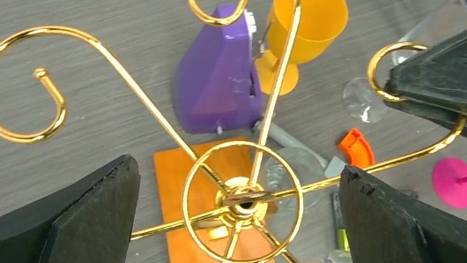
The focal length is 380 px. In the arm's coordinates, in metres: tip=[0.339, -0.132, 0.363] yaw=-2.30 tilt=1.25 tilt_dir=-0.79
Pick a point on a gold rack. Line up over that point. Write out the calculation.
Gold rack: pixel (239, 212)
Where the gripper would land: (227, 190)
Error right in the image ~ 0.006 m
Error up in the image ~ -0.010 m
Image right, in the arm's axes = (cos(yaw), sin(yaw)) = (cos(-2.30), sin(-2.30)) = (-0.666, -0.746)
Image up, in the arm's axes = (-sin(yaw), cos(yaw)) = (0.746, -0.666)
Move = error right * image right + error up * image up = 0.006 * (-0.666, -0.746) + (-0.010) * (0.746, -0.666) = (-0.011, 0.002) m
New position = tip + move = (0.339, -0.132) + (-0.011, 0.002) = (0.328, -0.130) m
Length of the move = sqrt((-0.011)**2 + 0.002**2) = 0.011 m
Already lined up (within 0.02 m)? 0.011 < 0.02, so yes
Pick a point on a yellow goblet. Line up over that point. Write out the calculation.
Yellow goblet: pixel (324, 15)
Where the gripper would land: (227, 190)
Error right in the image ~ 0.129 m
Error up in the image ~ 0.241 m
Image right, in the arm's axes = (cos(yaw), sin(yaw)) = (cos(-2.30), sin(-2.30)) = (-0.666, -0.746)
Image up, in the arm's axes = (-sin(yaw), cos(yaw)) = (0.746, -0.666)
Move = error right * image right + error up * image up = 0.129 * (-0.666, -0.746) + 0.241 * (0.746, -0.666) = (0.094, -0.257) m
New position = tip + move = (0.339, -0.132) + (0.094, -0.257) = (0.433, -0.389) m
Length of the move = sqrt(0.094**2 + (-0.257)**2) = 0.274 m
Already lined up (within 0.02 m)? 0.274 >= 0.02, so no
